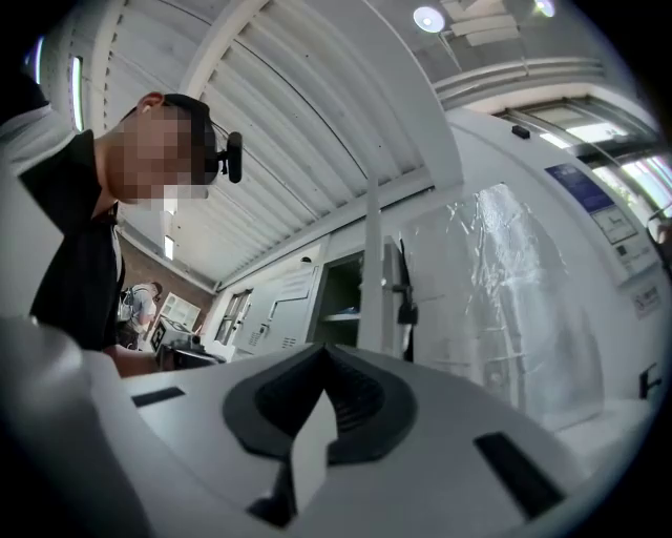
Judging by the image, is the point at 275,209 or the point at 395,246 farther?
the point at 275,209

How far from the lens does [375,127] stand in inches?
38.14

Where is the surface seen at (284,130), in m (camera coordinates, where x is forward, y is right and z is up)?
(1.066, -0.393, 1.153)

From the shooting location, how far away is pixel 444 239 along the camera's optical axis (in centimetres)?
42.6

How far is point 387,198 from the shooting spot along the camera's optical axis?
128.9 cm

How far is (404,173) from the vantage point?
123.8 cm

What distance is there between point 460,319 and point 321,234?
5.345 ft

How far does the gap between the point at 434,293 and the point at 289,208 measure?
5.782 ft

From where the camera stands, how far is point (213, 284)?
13.278ft

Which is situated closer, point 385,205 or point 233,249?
point 385,205

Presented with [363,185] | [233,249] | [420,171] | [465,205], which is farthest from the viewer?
[233,249]

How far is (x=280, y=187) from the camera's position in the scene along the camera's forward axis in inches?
60.85

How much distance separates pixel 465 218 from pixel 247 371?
627 mm

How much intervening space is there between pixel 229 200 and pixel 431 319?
2294mm

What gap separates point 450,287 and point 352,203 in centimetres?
139.0

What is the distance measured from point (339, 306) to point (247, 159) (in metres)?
1.64

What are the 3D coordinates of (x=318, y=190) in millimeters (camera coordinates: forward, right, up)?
(1529, -123, 788)

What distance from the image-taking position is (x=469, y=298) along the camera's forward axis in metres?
0.30

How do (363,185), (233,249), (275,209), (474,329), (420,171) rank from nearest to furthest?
(474,329), (420,171), (363,185), (275,209), (233,249)

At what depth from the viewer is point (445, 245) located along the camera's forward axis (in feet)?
1.36

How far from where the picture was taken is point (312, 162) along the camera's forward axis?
129.1 centimetres

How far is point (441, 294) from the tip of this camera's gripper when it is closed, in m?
0.38

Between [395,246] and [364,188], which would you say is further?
[364,188]

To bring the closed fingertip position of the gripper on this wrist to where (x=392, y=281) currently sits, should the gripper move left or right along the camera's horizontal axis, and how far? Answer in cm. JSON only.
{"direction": "right", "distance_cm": 17.4}

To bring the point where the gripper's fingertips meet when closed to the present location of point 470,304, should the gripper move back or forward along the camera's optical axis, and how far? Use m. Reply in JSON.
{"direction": "forward", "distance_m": 0.191}

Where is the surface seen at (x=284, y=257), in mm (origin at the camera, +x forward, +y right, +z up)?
(2233, -672, 140)

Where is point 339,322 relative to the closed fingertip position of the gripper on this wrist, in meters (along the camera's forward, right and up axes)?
(0.439, 0.039, -0.140)
